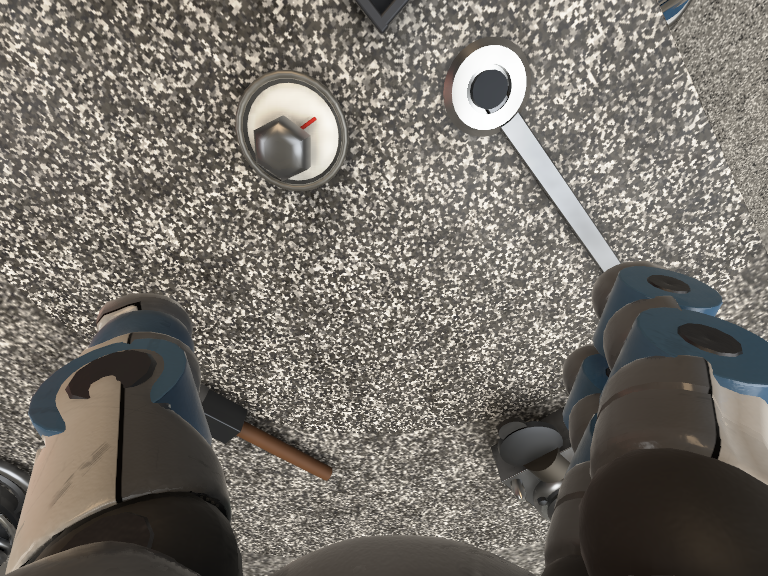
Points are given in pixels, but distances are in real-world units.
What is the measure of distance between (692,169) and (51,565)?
1.504 feet

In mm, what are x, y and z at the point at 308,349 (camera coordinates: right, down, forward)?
(-91, 74, 430)

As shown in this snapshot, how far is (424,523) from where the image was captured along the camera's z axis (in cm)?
62.8

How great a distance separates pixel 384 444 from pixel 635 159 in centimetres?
45.9

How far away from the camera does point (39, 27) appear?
0.887 feet

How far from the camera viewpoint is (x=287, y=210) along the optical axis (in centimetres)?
34.4

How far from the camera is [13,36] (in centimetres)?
27.3

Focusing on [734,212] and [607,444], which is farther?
[734,212]

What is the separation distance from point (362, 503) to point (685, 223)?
23.34 inches

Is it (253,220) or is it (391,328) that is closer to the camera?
(253,220)

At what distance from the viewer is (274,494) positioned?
577 mm

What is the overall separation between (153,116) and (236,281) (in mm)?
164

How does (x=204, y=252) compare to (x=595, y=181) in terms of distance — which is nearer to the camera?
(x=595, y=181)

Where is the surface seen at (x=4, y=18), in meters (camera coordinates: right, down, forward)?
(-0.285, -0.203, 0.267)

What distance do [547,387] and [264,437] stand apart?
0.383 m

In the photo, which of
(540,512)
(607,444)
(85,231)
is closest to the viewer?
(607,444)

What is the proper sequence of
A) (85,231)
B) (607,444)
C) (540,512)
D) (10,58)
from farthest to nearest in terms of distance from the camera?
(540,512)
(85,231)
(10,58)
(607,444)

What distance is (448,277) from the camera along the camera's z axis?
384 millimetres

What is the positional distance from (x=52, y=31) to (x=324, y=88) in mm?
210

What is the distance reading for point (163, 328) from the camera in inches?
3.68

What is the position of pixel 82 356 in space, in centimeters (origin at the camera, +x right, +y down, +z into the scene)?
(-6.5, 1.5, 7.7)

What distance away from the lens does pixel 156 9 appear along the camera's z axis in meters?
0.266

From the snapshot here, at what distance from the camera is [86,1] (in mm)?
263
